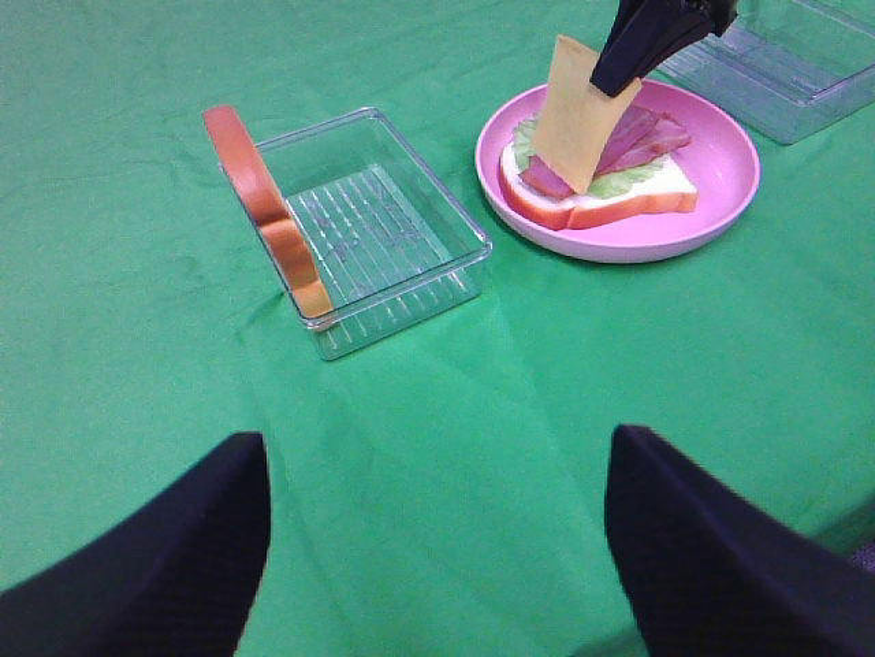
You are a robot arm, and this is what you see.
Teleop check — nudging the hand 800 millimetres forward, would it still be short of the cheese located at <579, 119>?
Answer:
No.
To get the tool pointing straight at the cheese located at <579, 119>, which way do I go and by how much (mm)?
Answer:
105 to the right, 22 up
